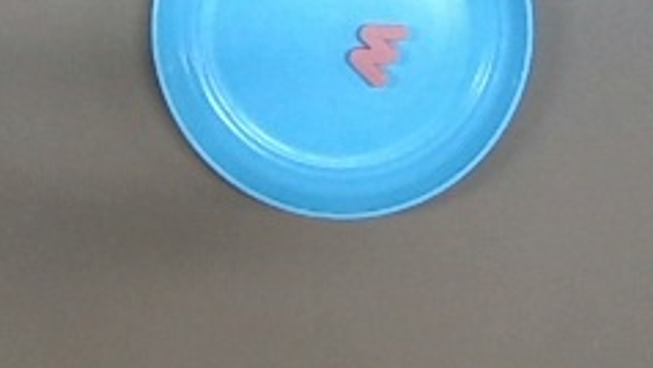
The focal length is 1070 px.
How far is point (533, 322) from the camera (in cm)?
59.3
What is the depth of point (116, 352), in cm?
59.9
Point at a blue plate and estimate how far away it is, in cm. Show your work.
Position in the image: (341, 17)
Edges: (155, 30), (530, 30)
Span in pixels = 530 − 155 = 375 px
Real span ≈ 19.6 cm
Depth = focal length × real span / span in pixels = 1070 × 19.6 / 375 = 55.9 cm
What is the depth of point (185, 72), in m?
0.561
